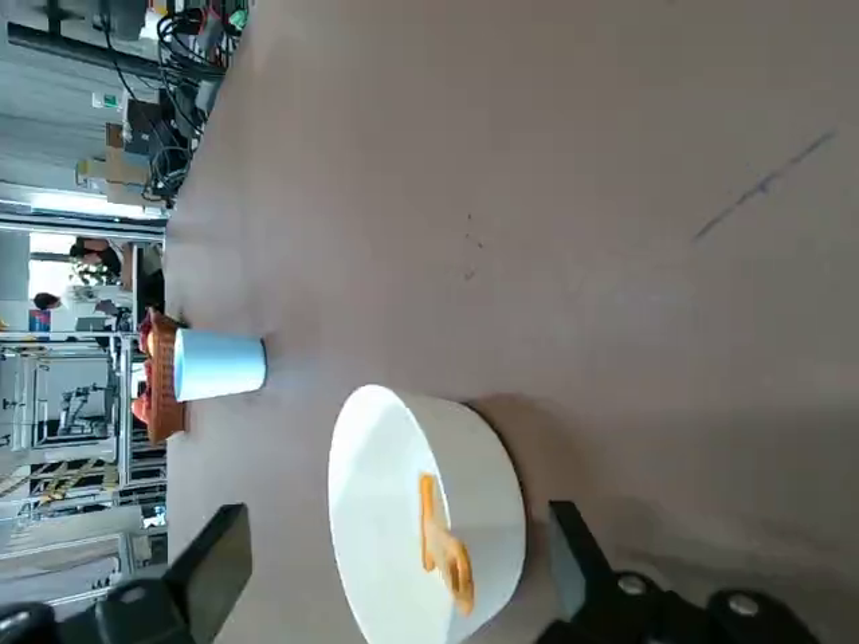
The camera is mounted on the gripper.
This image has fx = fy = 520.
| hand-frame displacement to the orange handle | 1 centimetre right, then 3 centimetres down, then 3 centimetres forward |
| lateral move to align with the cup at (212, 362) | 21 centimetres left |
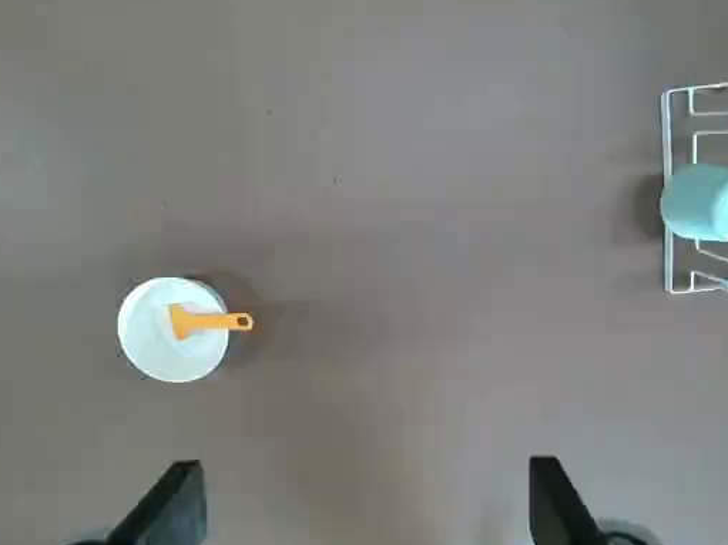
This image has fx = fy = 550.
| hand-frame displacement to the blue cup | 28 centimetres right, then 7 centimetres up, then 34 centimetres forward |
